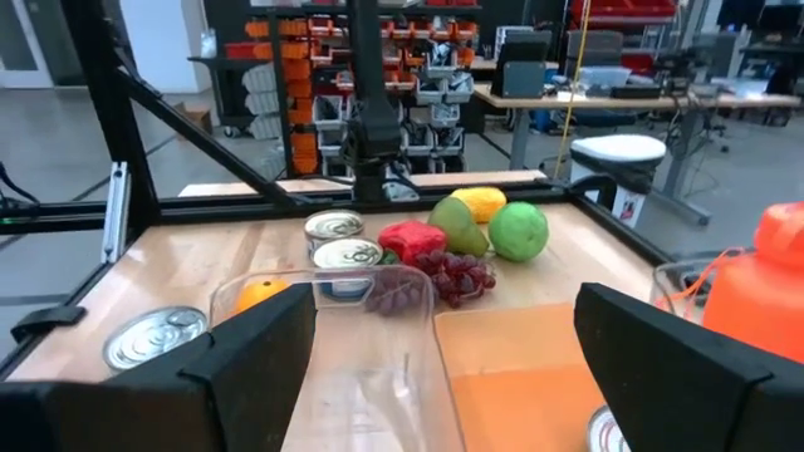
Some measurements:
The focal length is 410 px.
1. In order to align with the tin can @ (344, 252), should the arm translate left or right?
Left
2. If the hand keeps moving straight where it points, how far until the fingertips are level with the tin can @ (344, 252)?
Around 34.8 centimetres
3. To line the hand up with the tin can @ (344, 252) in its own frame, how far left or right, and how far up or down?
8.3 centimetres to the left; 14.3 centimetres down
